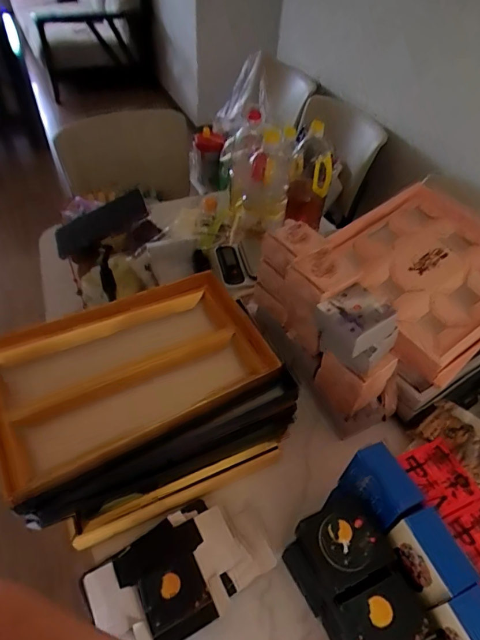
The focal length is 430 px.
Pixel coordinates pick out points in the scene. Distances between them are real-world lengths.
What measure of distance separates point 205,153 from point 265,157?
0.844m

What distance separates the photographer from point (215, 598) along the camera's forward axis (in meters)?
0.568

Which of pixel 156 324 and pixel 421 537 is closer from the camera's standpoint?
pixel 421 537

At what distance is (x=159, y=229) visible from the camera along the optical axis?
100.5 centimetres

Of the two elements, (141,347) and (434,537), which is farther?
(141,347)

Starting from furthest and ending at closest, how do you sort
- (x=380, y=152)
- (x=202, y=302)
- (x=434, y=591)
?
1. (x=380, y=152)
2. (x=202, y=302)
3. (x=434, y=591)

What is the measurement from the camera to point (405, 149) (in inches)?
52.46

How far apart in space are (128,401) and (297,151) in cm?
66.4

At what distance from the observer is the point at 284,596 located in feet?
1.966

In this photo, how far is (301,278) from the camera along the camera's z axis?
0.674 metres

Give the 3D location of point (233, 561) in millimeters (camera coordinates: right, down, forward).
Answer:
(-9, 343, 607)

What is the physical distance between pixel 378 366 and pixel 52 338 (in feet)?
1.637

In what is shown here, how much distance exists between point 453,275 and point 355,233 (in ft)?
0.678

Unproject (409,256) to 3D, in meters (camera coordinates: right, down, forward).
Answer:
(0.319, -0.120, 0.804)

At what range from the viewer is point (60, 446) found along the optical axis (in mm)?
613

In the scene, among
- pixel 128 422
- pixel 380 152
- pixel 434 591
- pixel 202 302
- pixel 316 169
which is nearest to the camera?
pixel 434 591

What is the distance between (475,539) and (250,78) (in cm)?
146.8

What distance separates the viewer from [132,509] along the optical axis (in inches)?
25.04

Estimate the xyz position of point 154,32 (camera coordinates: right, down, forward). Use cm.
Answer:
(-30.4, -102.9, 152.8)

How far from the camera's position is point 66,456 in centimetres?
62.2

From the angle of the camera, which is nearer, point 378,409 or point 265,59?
point 378,409

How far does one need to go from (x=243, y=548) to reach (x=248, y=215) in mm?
681

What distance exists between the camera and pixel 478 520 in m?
0.522
